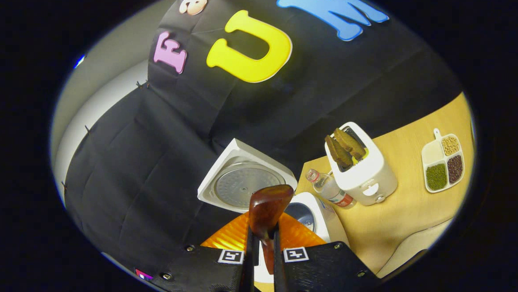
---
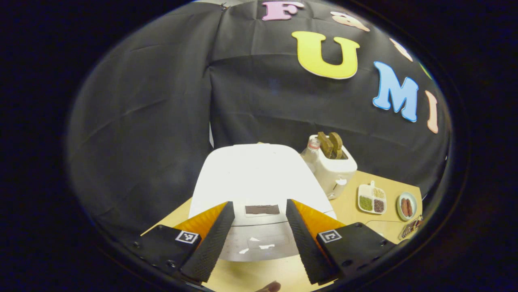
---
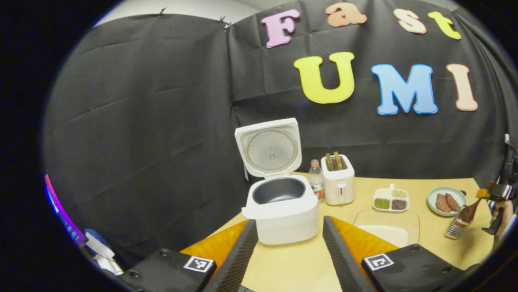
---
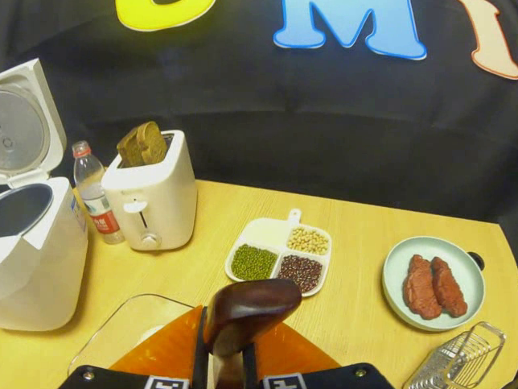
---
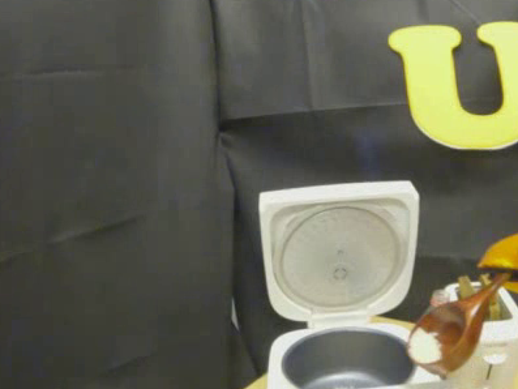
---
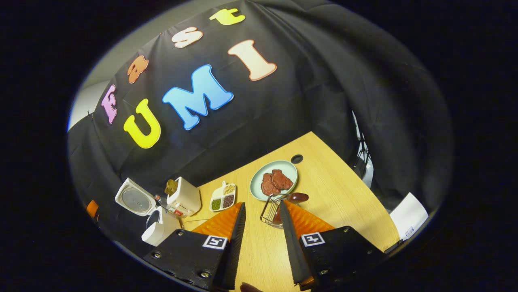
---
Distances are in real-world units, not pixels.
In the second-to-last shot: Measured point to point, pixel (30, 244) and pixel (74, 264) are 12.3cm apart.
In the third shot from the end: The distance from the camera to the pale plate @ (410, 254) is 37.9cm.
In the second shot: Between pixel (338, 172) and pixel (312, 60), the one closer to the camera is pixel (338, 172).
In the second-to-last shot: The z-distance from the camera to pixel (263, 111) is 117.5cm.
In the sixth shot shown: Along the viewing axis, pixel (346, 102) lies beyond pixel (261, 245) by 26.4cm.
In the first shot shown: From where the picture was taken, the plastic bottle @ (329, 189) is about 29.3cm away.
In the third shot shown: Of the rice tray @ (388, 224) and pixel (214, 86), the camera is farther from pixel (214, 86).
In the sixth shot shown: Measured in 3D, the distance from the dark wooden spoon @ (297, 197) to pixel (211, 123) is 62.8cm.
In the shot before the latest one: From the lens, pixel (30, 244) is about 77.4cm away.
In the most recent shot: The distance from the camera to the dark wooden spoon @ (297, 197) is 18.4cm.
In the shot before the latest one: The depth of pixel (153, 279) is 103.1cm.
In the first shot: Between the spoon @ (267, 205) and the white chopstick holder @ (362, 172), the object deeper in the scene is the white chopstick holder.
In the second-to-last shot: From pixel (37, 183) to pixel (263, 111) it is 65.9cm.
